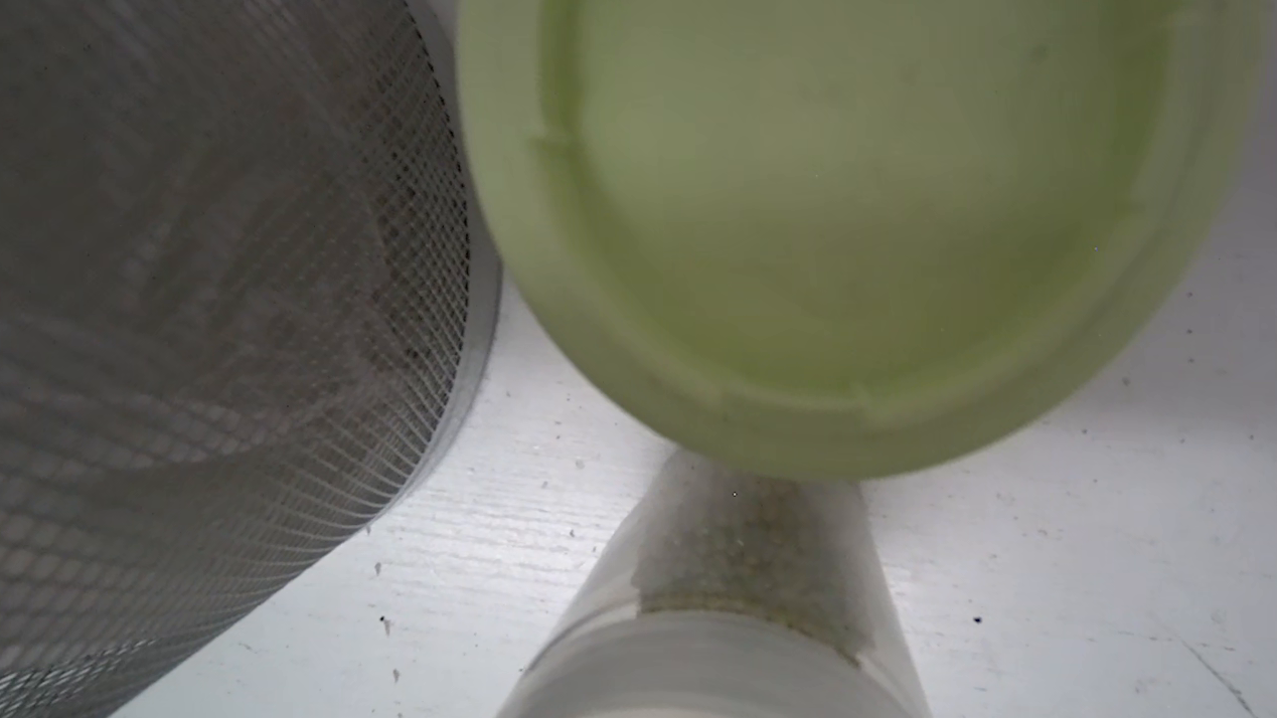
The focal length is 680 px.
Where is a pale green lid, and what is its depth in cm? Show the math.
Position in the image: (859, 77)
Edge pixels: (470, 155), (1234, 155)
Apparent span = 1234 - 470 = 764 px
Physical span ~ 7.8 cm
Distance from the camera = focal length * physical span / apparent span = 680 * 7.8 / 764 = 6.9 cm
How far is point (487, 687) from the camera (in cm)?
21.6
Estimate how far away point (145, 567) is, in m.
0.106
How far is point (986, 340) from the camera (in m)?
0.077
